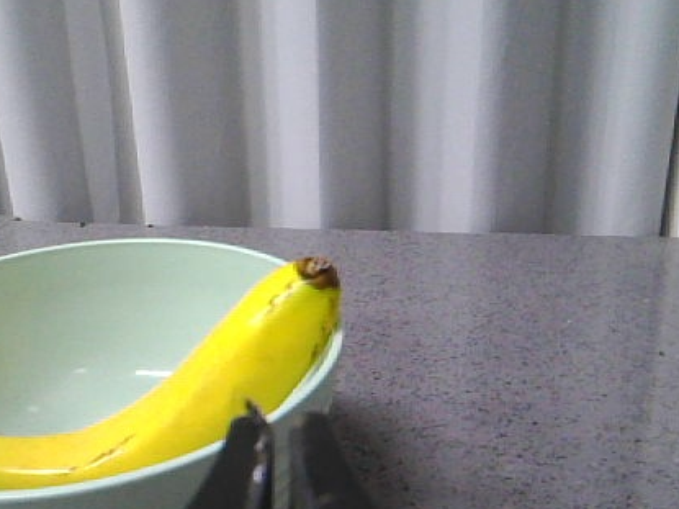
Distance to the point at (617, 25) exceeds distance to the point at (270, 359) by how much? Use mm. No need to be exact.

Roughly 329 millimeters.

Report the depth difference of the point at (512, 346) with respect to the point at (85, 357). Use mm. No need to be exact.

by 108 millimeters

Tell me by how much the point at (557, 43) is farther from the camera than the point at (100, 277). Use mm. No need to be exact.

That's about 256 millimeters.

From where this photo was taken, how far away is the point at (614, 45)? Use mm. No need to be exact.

I'd estimate 621 millimeters.

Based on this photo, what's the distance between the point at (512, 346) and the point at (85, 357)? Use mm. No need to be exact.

Just about 250 millimeters.

